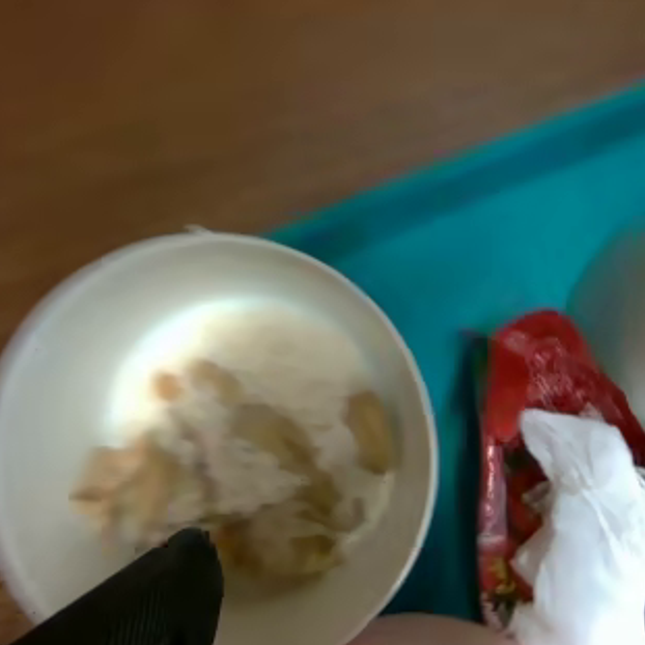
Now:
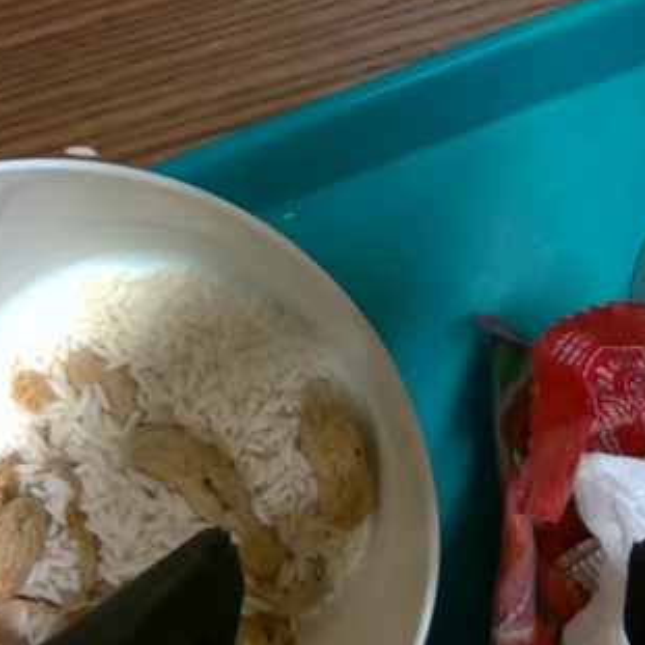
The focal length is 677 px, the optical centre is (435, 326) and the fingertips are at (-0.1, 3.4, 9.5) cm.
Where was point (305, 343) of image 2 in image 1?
[351, 351]
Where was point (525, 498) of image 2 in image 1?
[490, 437]
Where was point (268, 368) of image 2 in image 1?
[327, 368]
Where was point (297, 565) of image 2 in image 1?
[345, 502]
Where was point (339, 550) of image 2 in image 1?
[372, 493]
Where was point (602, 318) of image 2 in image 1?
[533, 321]
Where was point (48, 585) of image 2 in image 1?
[182, 511]
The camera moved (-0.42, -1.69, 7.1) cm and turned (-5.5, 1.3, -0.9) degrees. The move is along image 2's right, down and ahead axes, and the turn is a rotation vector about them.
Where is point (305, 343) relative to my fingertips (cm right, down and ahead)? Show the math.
Same point in image 1: (351, 351)
Lens distortion: small
With the camera's turn undone = (351, 351) rotated by (5.5, -1.3, 0.9) degrees = (335, 284)
Shift in y = 284 - 343 = -59 px
Pixels from centre = 284 - 326 = -42 px
Depth = (focal length × move down - pixels from centre × move ahead) / shift = (677 × (-1.69) - (-42) × 7.1) / (-59) = (-1144.13 - (-298.2)) / (-59) = -845.93 / (-59) = 14.3 cm
Right of the camera = (x - centre x) × depth / focal length = (305 - 435) × 14.3 / 677 = -2.7 cm
Down from the camera = (y - centre y) × depth / focal length = (343 - 326) × 14.3 / 677 = 0.4 cm
From the fingertips = (right, down, depth) - fingertips = (-2.7, 0.4, 14.3) - (-0.1, 3.4, 9.5) = (-2.6, -3.0, 4.8) cm
Between the fingers? no
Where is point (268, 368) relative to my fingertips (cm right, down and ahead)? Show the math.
Same point in image 1: (327, 368)
Lens distortion: small
With the camera's turn undone = (327, 368) rotated by (5.5, -1.3, 0.9) degrees = (311, 301)
Shift in y = 301 - 368 = -67 px
Pixels from centre = 301 - 326 = -25 px
Depth = (focal length × move down - pixels from centre × move ahead) / shift = (677 × (-1.69) - (-25) × 7.1) / (-67) = (-1144.13 - (-177.5)) / (-67) = -966.63 / (-67) = 14.4 cm
Right of the camera = (x - centre x) × depth / focal length = (268 - 435) × 14.4 / 677 = -3.6 cm
Down from the camera = (y - centre y) × depth / focal length = (368 - 326) × 14.4 / 677 = 0.9 cm
From the fingertips = (right, down, depth) - fingertips = (-3.6, 0.9, 14.4) - (-0.1, 3.4, 9.5) = (-3.5, -2.5, 4.9) cm
Between the fingers? no
